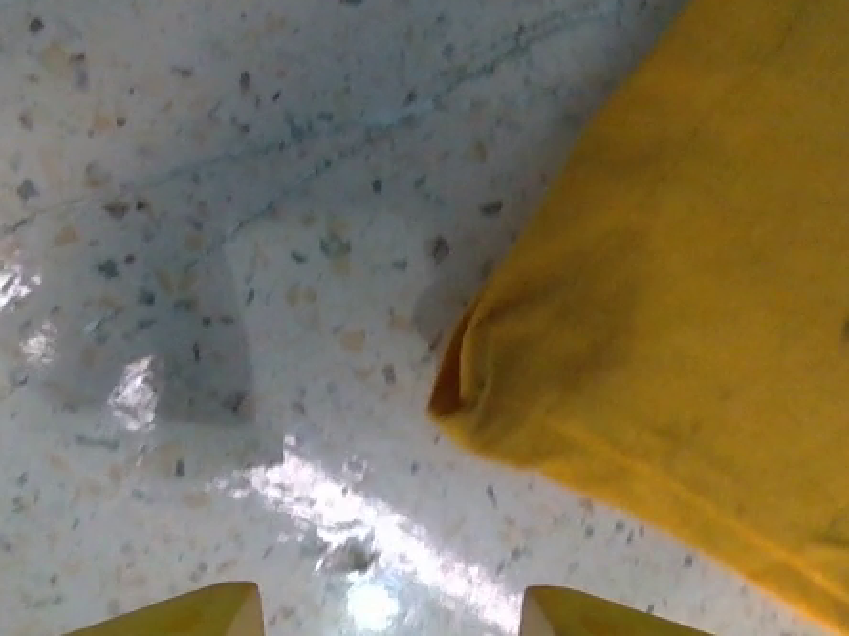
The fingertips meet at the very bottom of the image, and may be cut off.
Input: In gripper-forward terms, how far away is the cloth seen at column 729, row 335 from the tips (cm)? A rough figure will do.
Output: The remaining forward travel before the fingers are even with the cloth seen at column 729, row 335 is 3 centimeters.
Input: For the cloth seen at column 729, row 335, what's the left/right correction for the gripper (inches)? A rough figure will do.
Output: Relative to the jaws, the side-to-side position of the cloth seen at column 729, row 335 is 2 inches to the right.
